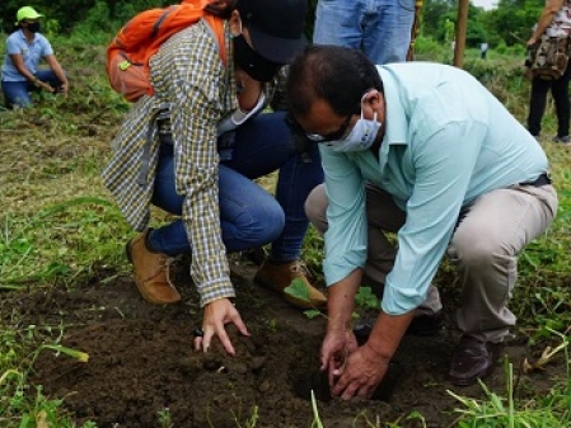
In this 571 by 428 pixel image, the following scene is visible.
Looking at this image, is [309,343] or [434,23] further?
[434,23]

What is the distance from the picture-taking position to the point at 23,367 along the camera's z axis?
8.09 ft

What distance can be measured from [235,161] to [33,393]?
43.5 inches

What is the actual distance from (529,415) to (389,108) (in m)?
0.89

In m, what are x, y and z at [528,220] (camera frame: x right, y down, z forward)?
(0.73, 0.02, 2.35)

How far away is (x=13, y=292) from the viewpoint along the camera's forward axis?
3037 millimetres

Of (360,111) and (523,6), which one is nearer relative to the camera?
(360,111)

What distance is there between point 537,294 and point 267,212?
3.39ft

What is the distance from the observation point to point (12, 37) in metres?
8.21

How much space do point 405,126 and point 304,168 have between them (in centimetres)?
92

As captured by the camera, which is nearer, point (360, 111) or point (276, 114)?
point (360, 111)

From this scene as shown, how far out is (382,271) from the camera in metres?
2.81

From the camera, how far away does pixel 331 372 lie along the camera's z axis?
7.84 ft

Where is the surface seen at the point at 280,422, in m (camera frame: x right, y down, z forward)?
(-0.01, 0.58, 2.19)

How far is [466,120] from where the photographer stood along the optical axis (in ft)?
6.90

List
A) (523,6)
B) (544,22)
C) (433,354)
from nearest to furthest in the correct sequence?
(433,354), (544,22), (523,6)

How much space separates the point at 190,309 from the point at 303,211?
57 centimetres

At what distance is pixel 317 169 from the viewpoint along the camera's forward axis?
3046mm

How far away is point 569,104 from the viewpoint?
247 inches

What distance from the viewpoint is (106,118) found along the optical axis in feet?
21.9

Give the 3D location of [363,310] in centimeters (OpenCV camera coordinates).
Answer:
(30, 37, 300)

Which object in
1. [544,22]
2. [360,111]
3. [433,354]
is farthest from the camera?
[544,22]

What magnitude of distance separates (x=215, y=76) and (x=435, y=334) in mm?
1212
